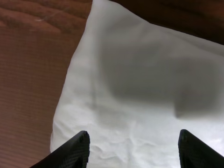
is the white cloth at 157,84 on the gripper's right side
Yes.
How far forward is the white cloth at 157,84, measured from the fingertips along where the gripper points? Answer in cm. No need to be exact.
5 cm.
